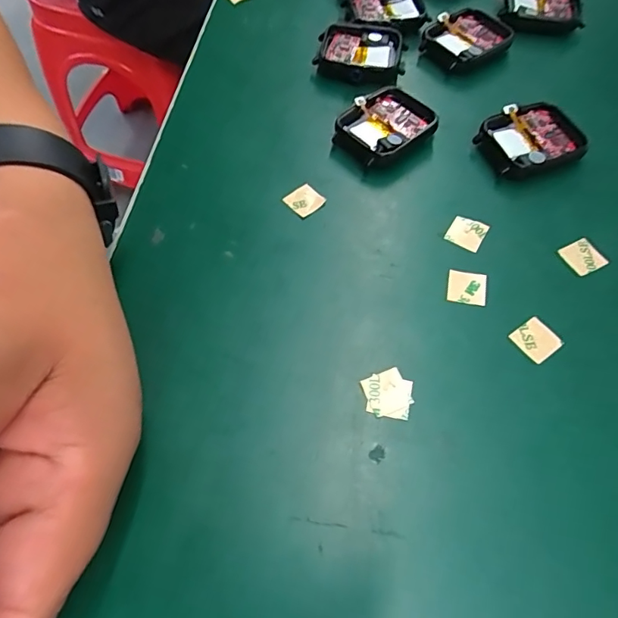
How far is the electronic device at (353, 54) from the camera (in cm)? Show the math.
Edge pixels: (312, 61), (401, 61)
Physical span ≈ 4.9 cm
Span in pixels = 401 - 312 = 89 px
Focal length ≈ 500 px
Depth = focal length * physical span / span in pixels = 500 * 4.9 / 89 = 27.5 cm
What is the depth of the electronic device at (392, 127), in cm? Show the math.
Edge pixels: (412, 96), (354, 158)
Physical span ≈ 4.2 cm
Span in pixels = sqrt((412 - 354)^2 + (158 - 96)^2) = 85 px
Depth = focal length * physical span / span in pixels = 500 * 4.2 / 85 = 24.7 cm
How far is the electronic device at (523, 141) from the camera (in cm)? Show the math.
Edge pixels: (472, 141), (587, 141)
Physical span ≈ 5.6 cm
Span in pixels = 587 - 472 = 115 px
Depth = focal length * physical span / span in pixels = 500 * 5.6 / 115 = 24.3 cm
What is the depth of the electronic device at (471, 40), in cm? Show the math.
Edge pixels: (421, 40), (513, 40)
Physical span ≈ 5.2 cm
Span in pixels = 513 - 421 = 92 px
Depth = focal length * physical span / span in pixels = 500 * 5.2 / 92 = 28.3 cm
